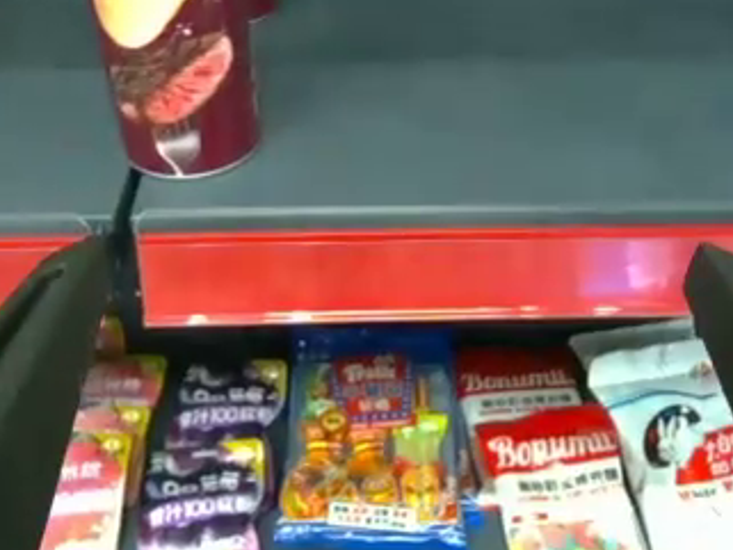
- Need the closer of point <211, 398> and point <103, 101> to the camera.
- Point <103, 101>.
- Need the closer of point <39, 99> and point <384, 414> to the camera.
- Point <39, 99>.
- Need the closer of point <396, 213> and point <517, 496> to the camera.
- Point <396, 213>.
